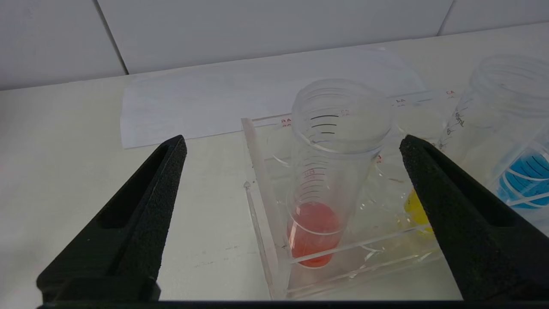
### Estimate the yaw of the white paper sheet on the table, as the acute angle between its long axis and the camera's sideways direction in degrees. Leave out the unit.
15

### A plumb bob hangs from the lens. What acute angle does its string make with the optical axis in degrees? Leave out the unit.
39

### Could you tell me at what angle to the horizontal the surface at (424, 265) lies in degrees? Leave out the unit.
0

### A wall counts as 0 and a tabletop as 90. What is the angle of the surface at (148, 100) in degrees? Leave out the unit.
87

